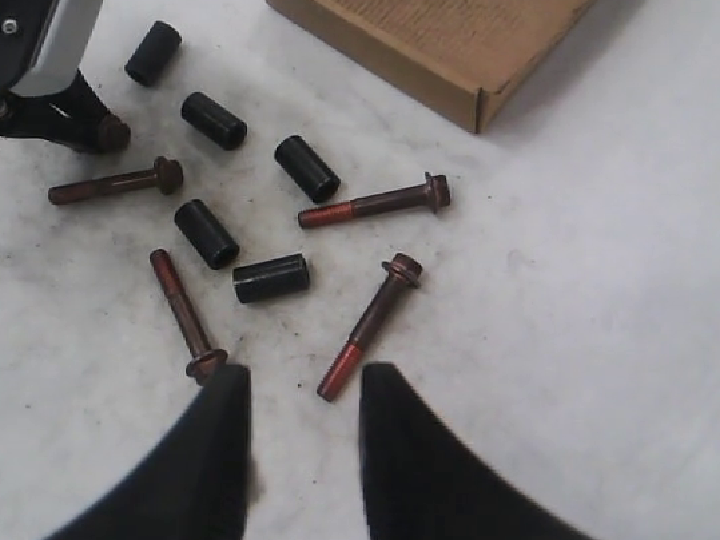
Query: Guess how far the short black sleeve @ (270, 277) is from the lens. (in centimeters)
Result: 30.8 cm
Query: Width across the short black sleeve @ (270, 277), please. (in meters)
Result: 0.017 m
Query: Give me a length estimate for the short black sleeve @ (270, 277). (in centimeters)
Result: 3.7 cm
